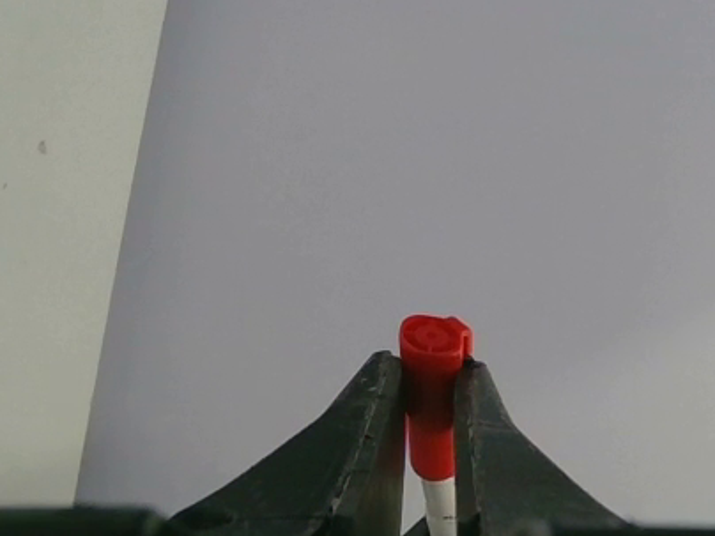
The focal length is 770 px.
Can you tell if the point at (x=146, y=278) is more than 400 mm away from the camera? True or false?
true

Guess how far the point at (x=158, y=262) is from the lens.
803 mm

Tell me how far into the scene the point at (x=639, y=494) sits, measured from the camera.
773 mm

